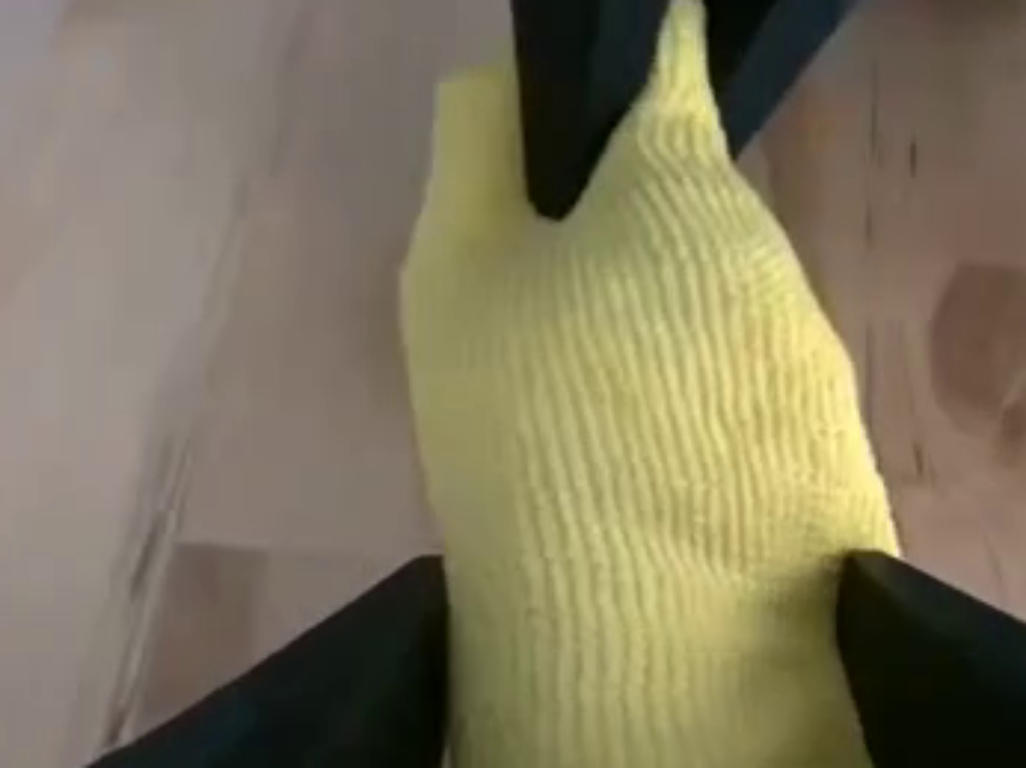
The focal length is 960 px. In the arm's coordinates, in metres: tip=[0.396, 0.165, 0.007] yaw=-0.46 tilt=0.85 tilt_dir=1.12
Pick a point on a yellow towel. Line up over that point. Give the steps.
Yellow towel: at (653, 484)
Spot straight below the gripper: (650, 594)
Error right in the picture ≈ 0.000 m
Error up in the picture ≈ 0.008 m
Picture right, in the arm's axes = (cos(yaw), sin(yaw)) = (cos(-0.46), sin(-0.46)) = (0.896, -0.444)
Picture up, in the arm's axes = (-sin(yaw), cos(yaw)) = (0.444, 0.896)
Move = error right · picture right + error up · picture up = 0.000 · (0.896, -0.444) + 0.008 · (0.444, 0.896) = (0.004, 0.007) m
Target = tip + move = (0.396, 0.165) + (0.004, 0.007) = (0.400, 0.172) m
Length of the move = √(0.004² + 0.007²) = 0.008 m
Lined up to begin with (within 0.02 m)? 0.008 < 0.02, so yes
